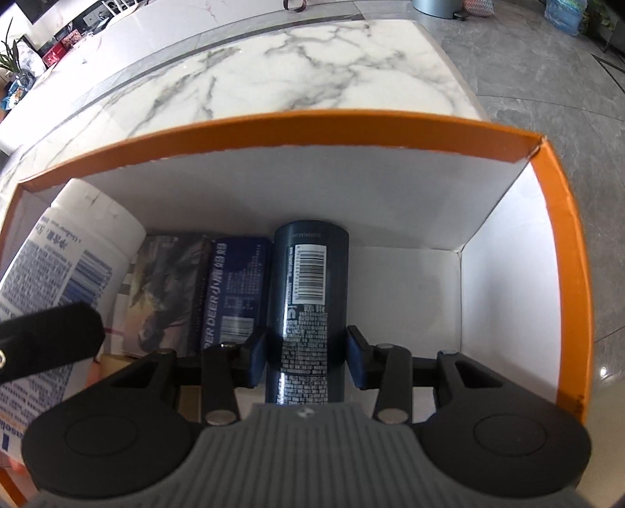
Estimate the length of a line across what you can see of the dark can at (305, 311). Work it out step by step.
Real size: about 3.6 cm
Endpoints: (268, 311), (345, 313)
Size in the image = sqrt((345 - 268)^2 + (313 - 311)^2) = 77 px
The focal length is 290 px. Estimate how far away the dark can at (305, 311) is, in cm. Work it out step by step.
Distance = focal length * real size / size in the image = 290 * 3.6 / 77 = 13.6 cm
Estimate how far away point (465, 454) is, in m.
0.042
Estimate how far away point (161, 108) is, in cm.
28.7
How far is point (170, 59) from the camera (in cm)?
107.6
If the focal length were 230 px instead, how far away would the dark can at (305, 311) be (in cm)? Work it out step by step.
Distance = focal length * real size / size in the image = 230 * 3.6 / 77 = 10.8 cm
